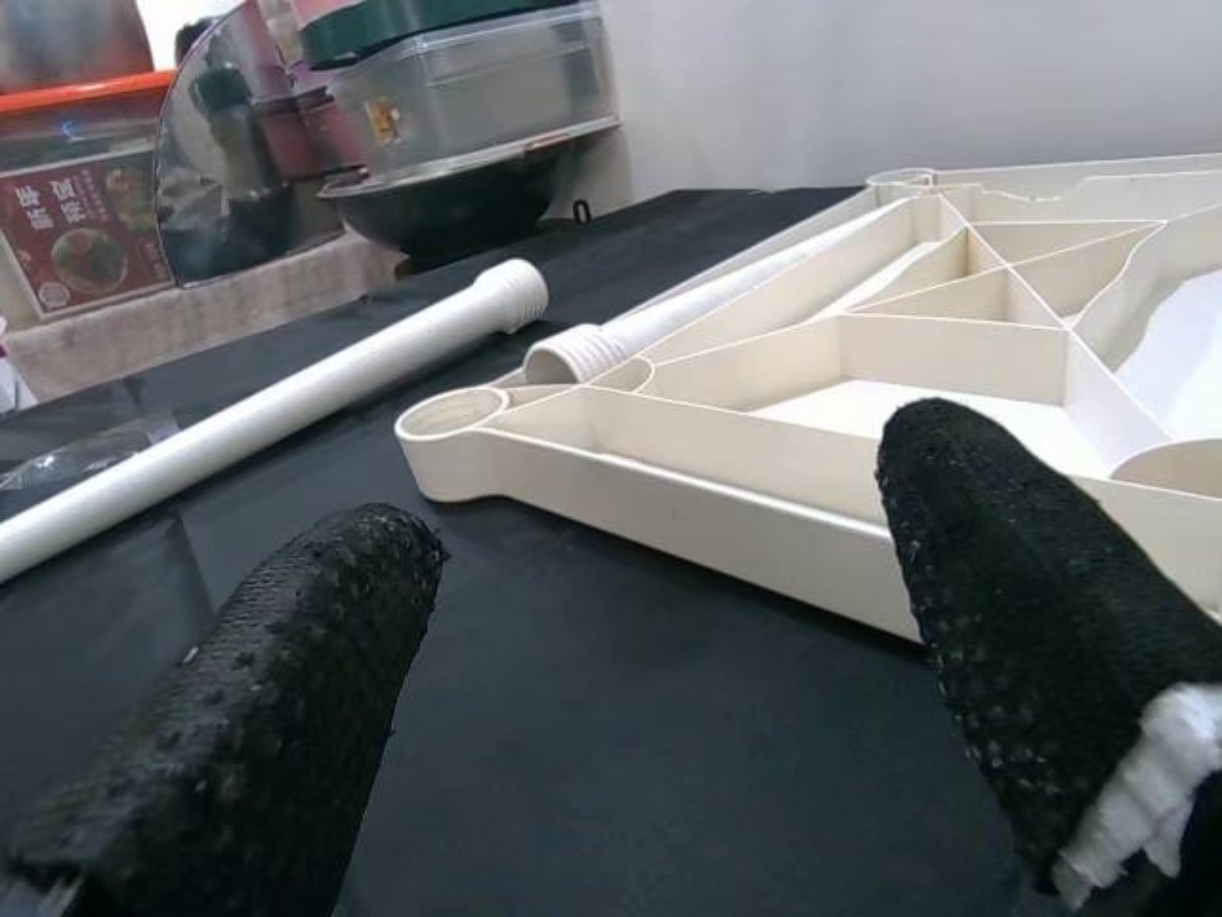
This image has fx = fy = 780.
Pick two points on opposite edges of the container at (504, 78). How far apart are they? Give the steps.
Physical size ≈ 35.5 cm
Edges: (349, 118), (606, 53)
Size in the image = √((606 - 349)² + (118 - 53)²) = 265 px
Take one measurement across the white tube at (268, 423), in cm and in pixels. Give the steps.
Physical size ≈ 3.1 cm
Edges: (254, 394), (277, 440)
Size in the image = √((277 - 254)² + (440 - 394)²) = 51 px
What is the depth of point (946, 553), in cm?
8.0
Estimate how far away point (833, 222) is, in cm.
57.8
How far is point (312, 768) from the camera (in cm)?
6.7
